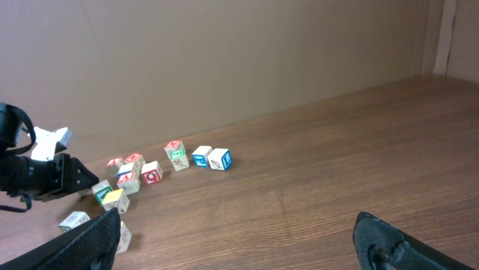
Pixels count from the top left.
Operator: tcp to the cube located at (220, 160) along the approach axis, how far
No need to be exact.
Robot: It's 313 millimetres.
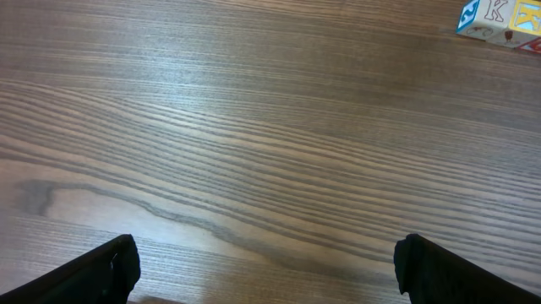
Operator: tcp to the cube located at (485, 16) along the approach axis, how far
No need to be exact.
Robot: It's 209 millimetres.
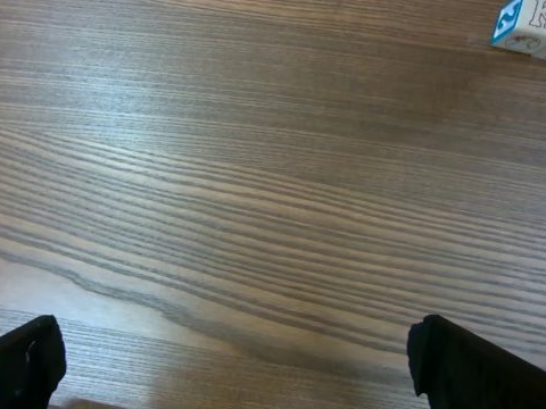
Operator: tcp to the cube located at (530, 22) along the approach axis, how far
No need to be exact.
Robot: It's 209 millimetres.
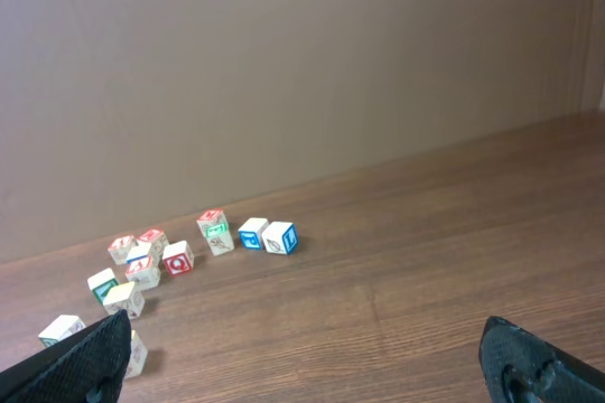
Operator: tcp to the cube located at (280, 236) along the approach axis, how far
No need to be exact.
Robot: It's 315 millimetres.
